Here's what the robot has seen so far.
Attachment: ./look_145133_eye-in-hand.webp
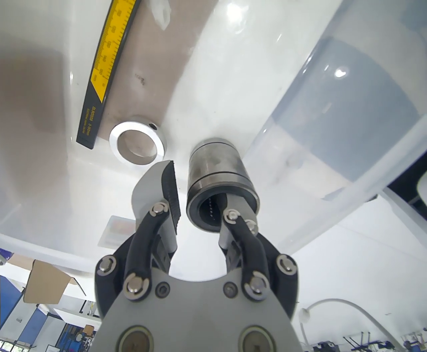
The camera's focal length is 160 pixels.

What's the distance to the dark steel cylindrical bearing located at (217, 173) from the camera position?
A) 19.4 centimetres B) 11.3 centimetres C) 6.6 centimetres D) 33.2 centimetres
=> B
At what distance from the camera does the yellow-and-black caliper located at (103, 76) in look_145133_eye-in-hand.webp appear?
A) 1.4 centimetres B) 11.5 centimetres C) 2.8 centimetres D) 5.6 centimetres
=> B
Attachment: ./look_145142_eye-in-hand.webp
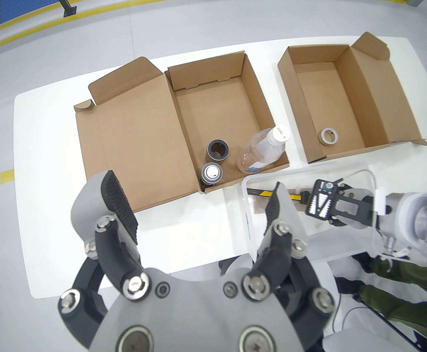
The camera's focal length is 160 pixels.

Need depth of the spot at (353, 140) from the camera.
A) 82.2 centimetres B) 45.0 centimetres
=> B
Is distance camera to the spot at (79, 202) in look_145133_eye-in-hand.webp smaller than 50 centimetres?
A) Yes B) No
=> A
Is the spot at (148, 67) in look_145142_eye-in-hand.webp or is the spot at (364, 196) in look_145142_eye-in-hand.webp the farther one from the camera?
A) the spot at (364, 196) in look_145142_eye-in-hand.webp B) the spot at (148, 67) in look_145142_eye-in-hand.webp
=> B
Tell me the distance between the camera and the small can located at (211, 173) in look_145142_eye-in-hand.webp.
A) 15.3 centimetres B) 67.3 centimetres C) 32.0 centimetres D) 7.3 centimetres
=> C
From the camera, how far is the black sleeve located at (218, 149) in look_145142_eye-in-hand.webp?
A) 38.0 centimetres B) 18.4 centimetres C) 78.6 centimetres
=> A
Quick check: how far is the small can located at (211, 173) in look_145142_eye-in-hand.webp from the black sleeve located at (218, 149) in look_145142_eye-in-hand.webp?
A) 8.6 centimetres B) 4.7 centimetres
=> A
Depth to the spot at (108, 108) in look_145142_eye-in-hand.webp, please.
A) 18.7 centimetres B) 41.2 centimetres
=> B
